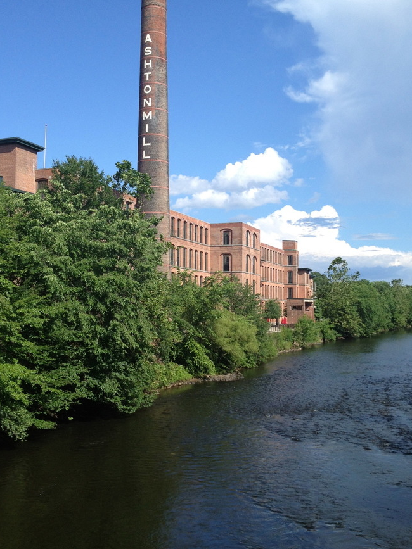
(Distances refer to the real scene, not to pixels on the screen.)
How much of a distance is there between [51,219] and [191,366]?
49.2 feet

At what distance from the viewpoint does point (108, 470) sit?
649 inches

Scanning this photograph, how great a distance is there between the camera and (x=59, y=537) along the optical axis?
40.1 feet

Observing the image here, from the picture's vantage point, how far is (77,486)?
15204mm

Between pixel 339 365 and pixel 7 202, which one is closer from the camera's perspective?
pixel 7 202

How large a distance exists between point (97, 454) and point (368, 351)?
130 feet

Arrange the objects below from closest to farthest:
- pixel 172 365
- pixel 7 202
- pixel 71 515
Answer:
pixel 71 515
pixel 7 202
pixel 172 365

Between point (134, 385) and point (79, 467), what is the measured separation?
6.41 metres

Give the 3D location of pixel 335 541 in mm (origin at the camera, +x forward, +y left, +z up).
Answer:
(12009, -2806, -5786)

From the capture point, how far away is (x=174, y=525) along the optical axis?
12.9 m

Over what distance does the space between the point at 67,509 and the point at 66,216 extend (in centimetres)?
1248

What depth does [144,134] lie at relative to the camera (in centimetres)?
4099

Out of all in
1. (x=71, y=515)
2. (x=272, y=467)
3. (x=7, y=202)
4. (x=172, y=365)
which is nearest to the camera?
(x=71, y=515)

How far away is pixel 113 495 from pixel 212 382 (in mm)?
18756

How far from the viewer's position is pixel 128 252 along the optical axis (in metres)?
22.4

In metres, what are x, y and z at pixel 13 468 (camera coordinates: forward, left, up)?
(16.46, 5.66, -5.72)

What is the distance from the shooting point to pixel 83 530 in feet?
41.3

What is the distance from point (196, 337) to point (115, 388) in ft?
41.4

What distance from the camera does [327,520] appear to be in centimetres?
1309

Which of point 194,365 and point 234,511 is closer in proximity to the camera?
point 234,511

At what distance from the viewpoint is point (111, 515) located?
13384 mm

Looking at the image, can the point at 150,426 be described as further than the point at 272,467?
Yes

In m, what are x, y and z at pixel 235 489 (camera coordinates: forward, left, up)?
(15.24, -0.81, -5.89)
